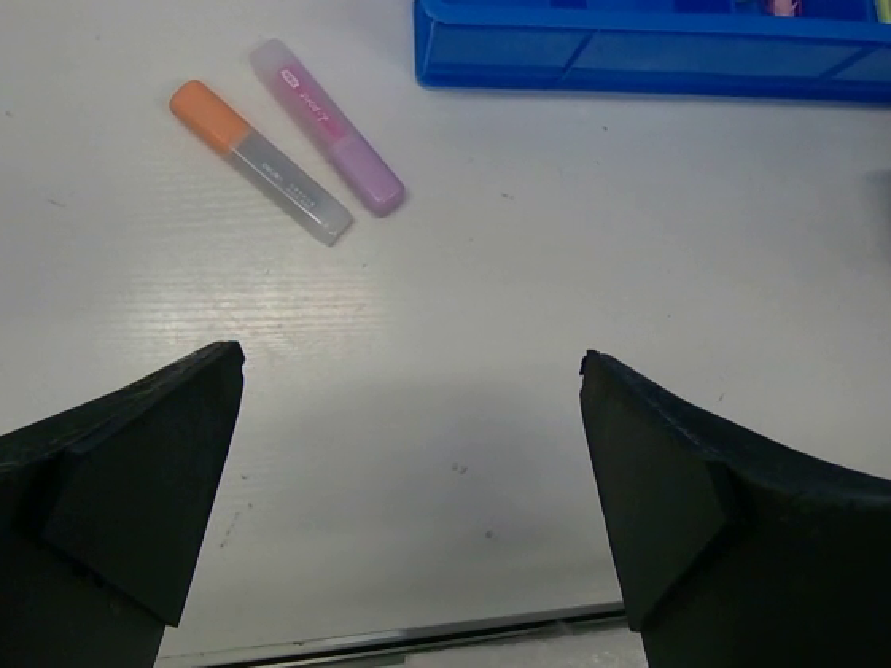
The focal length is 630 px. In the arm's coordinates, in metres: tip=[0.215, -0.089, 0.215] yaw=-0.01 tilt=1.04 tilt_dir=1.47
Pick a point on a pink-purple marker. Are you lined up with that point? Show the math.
Pink-purple marker: pixel (330, 147)
Going straight down, the gripper lands at: (369, 376)
Error right in the image ≈ -0.025 m
Error up in the image ≈ 0.127 m
Image right, in the arm's axes = (cos(yaw), sin(yaw)) = (cos(-0.01), sin(-0.01)) = (1.000, -0.010)
Image up, in the arm's axes = (-sin(yaw), cos(yaw)) = (0.010, 1.000)
Move = error right × image right + error up × image up = -0.025 × (1.000, -0.010) + 0.127 × (0.010, 1.000) = (-0.024, 0.127) m
Target = tip + move = (0.215, -0.089) + (-0.024, 0.127) = (0.191, 0.038) m
Distance to move = √((-0.024)² + 0.127²) = 0.129 m
Lined up (within 0.02 m)? 0.129 ≥ 0.02, so no
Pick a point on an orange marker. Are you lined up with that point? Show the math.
Orange marker: pixel (260, 164)
Going straight down, the gripper lands at: (369, 376)
Error right in the image ≈ -0.063 m
Error up in the image ≈ 0.114 m
Image right, in the arm's axes = (cos(yaw), sin(yaw)) = (cos(-0.01), sin(-0.01)) = (1.000, -0.010)
Image up, in the arm's axes = (-sin(yaw), cos(yaw)) = (0.010, 1.000)
Move = error right × image right + error up × image up = -0.063 × (1.000, -0.010) + 0.114 × (0.010, 1.000) = (-0.062, 0.115) m
Target = tip + move = (0.215, -0.089) + (-0.062, 0.115) = (0.153, 0.026) m
Distance to move = √((-0.062)² + 0.115²) = 0.131 m
Lined up (within 0.02 m)? 0.131 ≥ 0.02, so no
